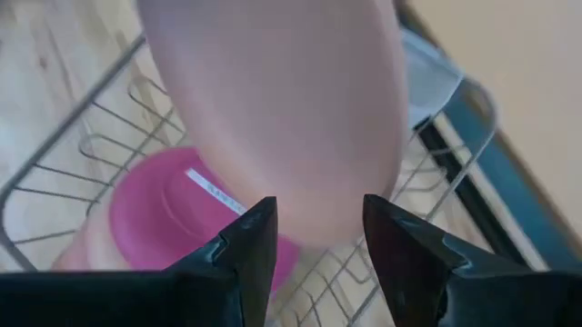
(1) How far is the point at (522, 119) from me, looking through this camera, in centimetres?
Solution: 39.6 cm
(2) Depth to the point at (195, 215), please. Answer in centimetres.
Solution: 28.2 cm
(3) Give me the range from the camera to the point at (22, 200). Answer in centimetres.
Solution: 42.4 cm
(4) Now find how far the point at (22, 200) is from the point at (497, 210). Answer in centimetres.
Solution: 65.2 cm
